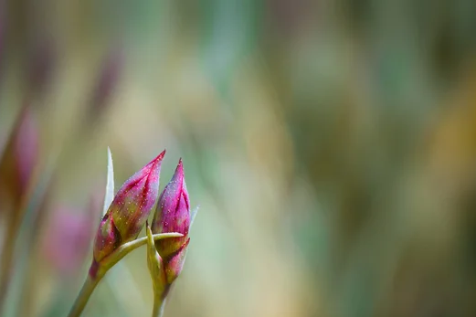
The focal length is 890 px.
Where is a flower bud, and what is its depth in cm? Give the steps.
Location: (173, 223)
Edge pixels: (170, 282), (179, 160)
Size in pixels = sqrt((179 - 170)**2 + (282 - 160)**2) = 122 px
Actual size ~ 1.6 cm
Distance from the camera = focal length * actual size / size in pixels = 890 * 1.6 / 122 = 11.7 cm
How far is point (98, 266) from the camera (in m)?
0.113
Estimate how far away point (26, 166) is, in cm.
16.6
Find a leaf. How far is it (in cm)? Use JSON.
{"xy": [109, 183], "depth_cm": 11.5}
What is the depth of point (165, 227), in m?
0.118
